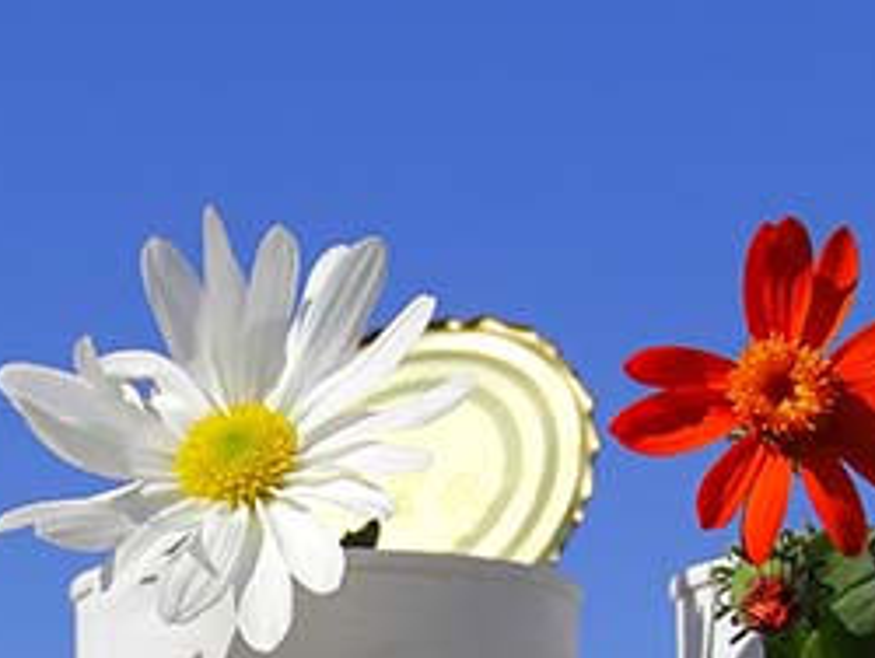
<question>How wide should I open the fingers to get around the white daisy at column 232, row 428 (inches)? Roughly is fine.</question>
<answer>3 inches</answer>
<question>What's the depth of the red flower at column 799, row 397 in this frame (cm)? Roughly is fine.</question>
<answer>89 centimeters</answer>
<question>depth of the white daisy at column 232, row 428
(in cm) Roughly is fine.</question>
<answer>91 centimeters</answer>
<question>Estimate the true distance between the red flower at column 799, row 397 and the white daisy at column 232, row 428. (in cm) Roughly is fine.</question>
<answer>11 centimeters</answer>
